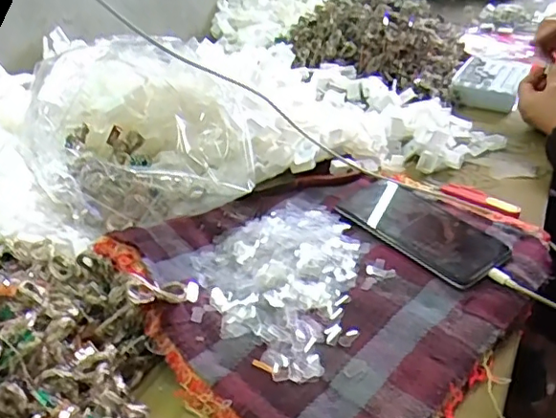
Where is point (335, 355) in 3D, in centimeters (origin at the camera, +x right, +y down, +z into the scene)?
(4.2, 10.7, 41.2)

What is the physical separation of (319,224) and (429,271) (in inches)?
4.57

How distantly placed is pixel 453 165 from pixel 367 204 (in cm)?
16.3

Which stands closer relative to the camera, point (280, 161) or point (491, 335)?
point (491, 335)

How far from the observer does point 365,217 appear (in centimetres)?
54.8

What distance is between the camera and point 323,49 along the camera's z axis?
869 mm

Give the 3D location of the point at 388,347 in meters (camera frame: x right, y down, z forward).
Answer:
(0.082, 0.103, 0.416)

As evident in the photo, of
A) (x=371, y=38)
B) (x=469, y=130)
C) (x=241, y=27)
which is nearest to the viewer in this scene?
(x=469, y=130)

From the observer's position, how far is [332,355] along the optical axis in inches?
16.22

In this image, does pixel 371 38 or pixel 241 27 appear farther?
pixel 241 27

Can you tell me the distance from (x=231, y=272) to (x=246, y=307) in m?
0.046

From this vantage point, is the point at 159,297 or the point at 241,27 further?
the point at 241,27

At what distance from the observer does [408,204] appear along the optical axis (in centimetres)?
56.4

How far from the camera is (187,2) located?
1039 mm

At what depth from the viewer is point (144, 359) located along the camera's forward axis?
16.79 inches

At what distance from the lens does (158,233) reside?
509 mm

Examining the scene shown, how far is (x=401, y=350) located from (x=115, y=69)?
1.461 ft

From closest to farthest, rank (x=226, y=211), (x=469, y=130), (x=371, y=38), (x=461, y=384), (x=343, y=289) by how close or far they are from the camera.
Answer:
(x=461, y=384)
(x=343, y=289)
(x=226, y=211)
(x=469, y=130)
(x=371, y=38)

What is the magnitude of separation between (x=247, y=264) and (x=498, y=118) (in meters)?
0.510

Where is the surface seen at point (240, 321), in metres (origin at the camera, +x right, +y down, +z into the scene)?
(-0.029, 0.088, 0.439)

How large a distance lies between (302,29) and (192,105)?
35.6cm

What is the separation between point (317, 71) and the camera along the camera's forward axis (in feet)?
2.703

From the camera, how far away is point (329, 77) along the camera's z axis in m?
0.824
